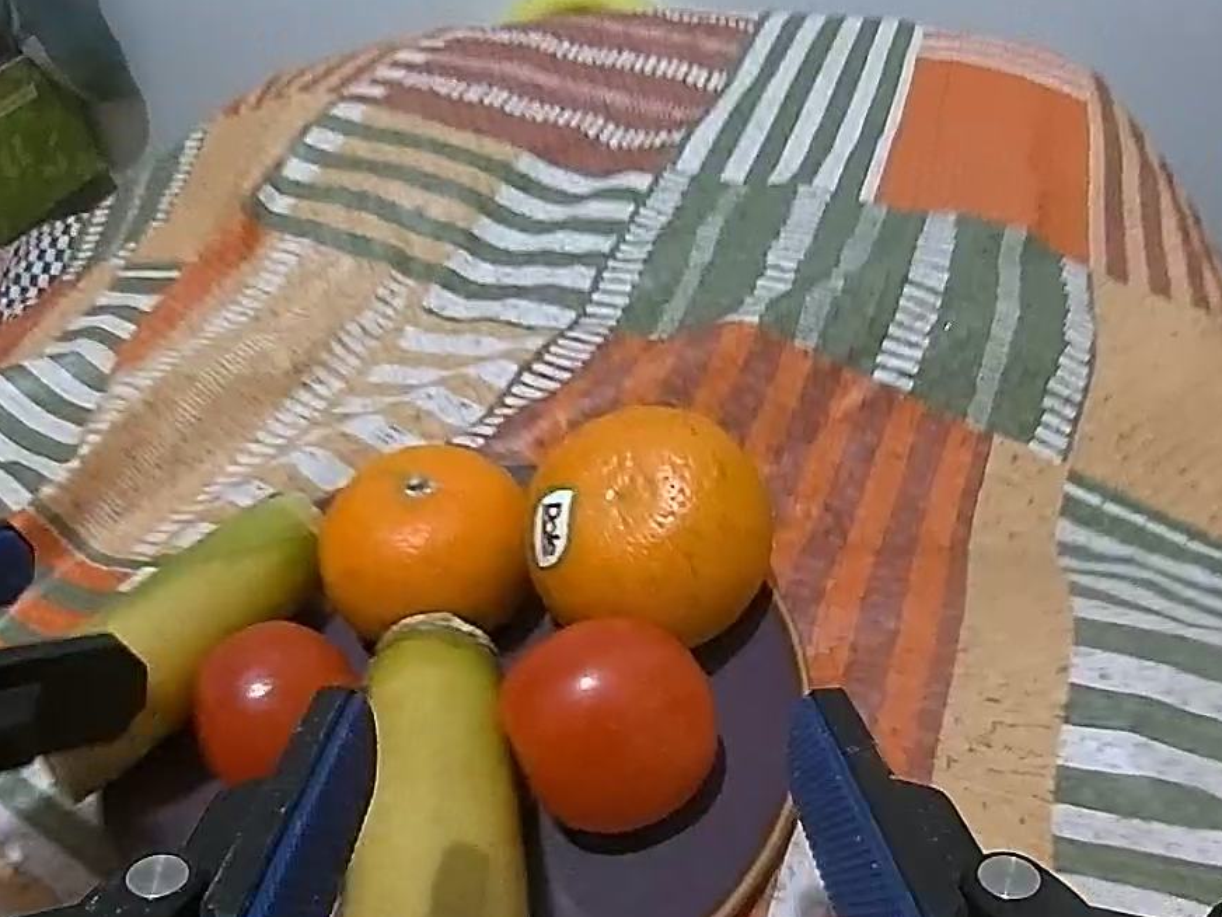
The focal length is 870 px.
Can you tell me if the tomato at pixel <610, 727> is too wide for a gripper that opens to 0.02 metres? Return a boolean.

true

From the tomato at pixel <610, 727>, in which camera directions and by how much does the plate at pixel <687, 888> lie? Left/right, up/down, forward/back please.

0.017 metres to the right, then 0.038 metres down, then 0.002 metres back

